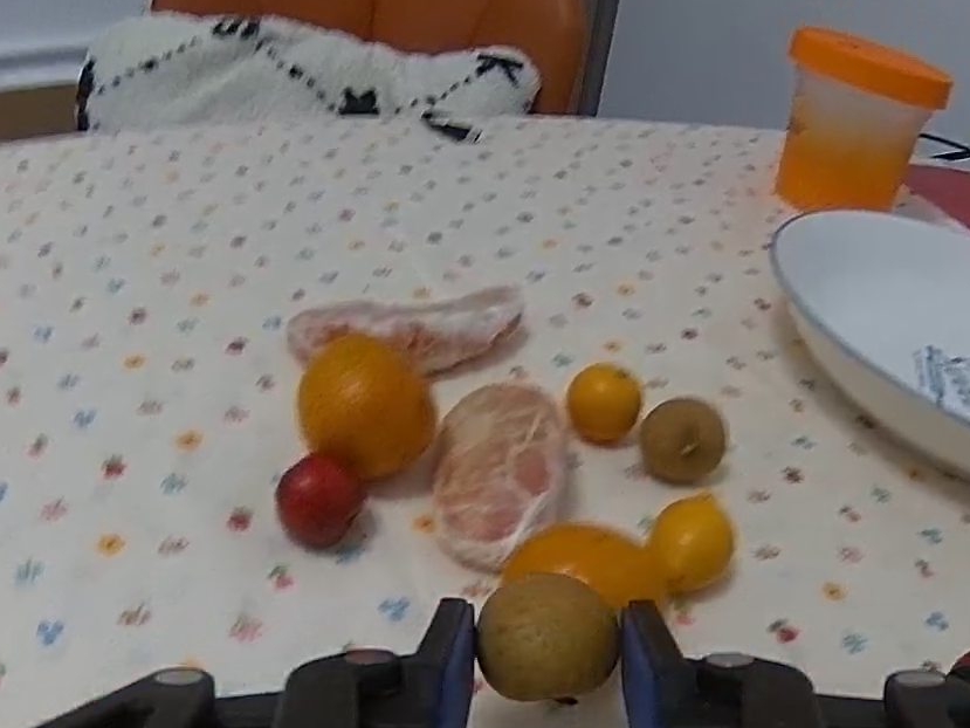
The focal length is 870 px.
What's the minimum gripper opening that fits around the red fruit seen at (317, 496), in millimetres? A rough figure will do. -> The red fruit seen at (317, 496): about 22 millimeters.
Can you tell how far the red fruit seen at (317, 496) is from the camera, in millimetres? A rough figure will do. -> Estimated at 215 millimeters.
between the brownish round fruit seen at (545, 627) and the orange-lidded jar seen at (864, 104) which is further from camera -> The orange-lidded jar is more distant.
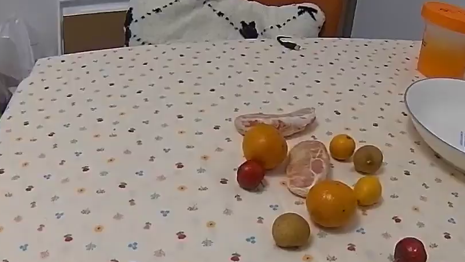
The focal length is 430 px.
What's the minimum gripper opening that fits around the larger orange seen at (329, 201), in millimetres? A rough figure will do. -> The larger orange seen at (329, 201): about 40 millimeters.
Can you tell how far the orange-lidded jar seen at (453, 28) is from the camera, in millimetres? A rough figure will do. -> Estimated at 550 millimeters.
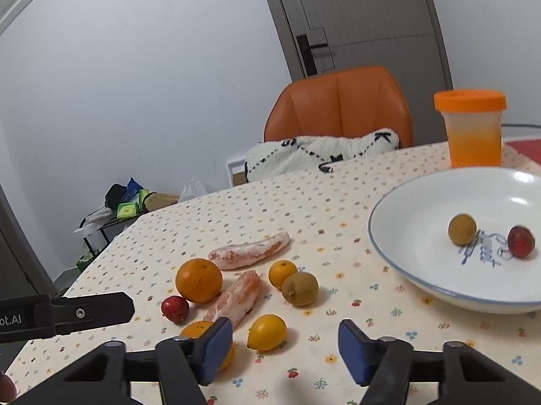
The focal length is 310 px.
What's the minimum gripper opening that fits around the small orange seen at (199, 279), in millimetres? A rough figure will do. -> The small orange seen at (199, 279): about 42 millimeters.
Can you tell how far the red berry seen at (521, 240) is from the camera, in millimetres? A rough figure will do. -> Estimated at 189 millimeters.
